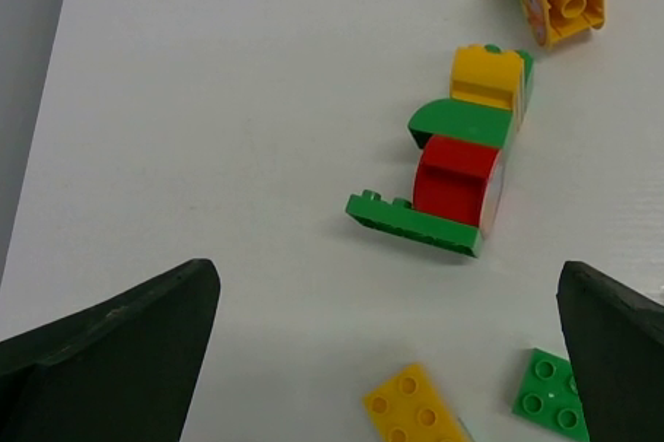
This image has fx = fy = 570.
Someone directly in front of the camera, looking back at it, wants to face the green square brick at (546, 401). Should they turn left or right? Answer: Left.
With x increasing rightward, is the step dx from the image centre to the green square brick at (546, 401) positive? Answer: Yes.
